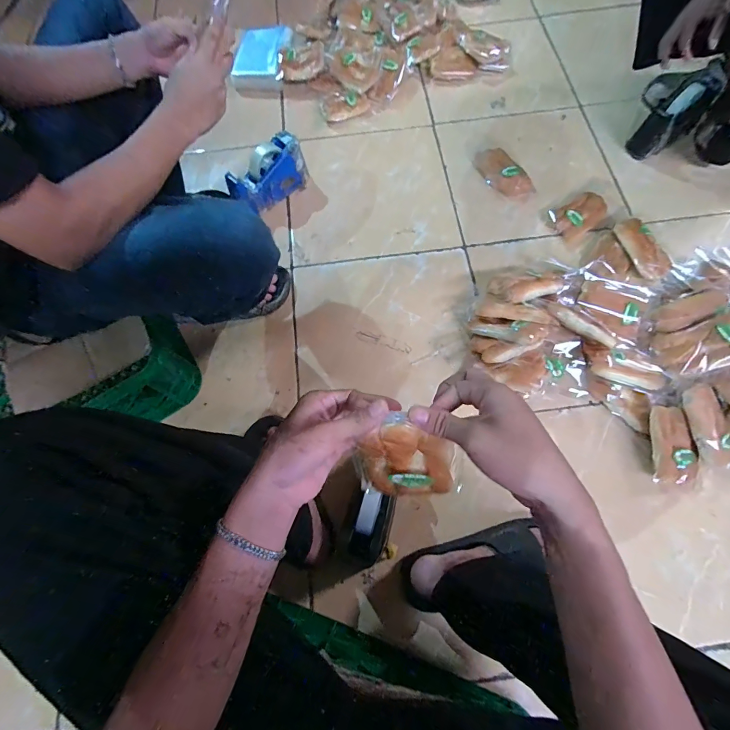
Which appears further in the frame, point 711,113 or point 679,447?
point 711,113

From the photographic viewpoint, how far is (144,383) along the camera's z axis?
0.656 metres

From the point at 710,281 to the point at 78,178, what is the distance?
3.506ft

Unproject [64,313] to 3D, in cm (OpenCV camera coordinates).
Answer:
(-48.5, -8.3, 60.8)

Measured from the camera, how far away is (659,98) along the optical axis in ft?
3.204

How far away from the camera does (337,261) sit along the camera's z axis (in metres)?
0.878

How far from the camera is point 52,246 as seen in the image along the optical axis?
17.89 inches

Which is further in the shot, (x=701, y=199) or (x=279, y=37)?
(x=279, y=37)

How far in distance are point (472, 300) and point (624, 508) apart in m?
0.477

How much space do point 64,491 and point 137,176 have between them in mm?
393

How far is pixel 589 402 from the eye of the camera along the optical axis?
733mm

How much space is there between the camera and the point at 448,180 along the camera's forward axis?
0.935 m

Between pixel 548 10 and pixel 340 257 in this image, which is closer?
pixel 340 257

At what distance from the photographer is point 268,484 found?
12.02 inches

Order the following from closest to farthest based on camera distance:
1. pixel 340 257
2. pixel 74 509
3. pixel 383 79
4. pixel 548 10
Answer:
pixel 74 509, pixel 340 257, pixel 383 79, pixel 548 10

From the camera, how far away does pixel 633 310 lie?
747mm

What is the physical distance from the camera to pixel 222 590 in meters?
0.301

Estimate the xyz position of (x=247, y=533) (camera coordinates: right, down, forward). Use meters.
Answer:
(-0.097, 0.139, 0.311)

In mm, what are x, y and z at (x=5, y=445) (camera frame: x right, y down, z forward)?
(-286, 64, 300)

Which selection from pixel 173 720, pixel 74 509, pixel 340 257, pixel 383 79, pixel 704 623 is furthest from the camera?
pixel 383 79

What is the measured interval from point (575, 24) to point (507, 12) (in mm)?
217

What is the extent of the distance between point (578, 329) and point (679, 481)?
1.013ft

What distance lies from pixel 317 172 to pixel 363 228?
0.703 feet
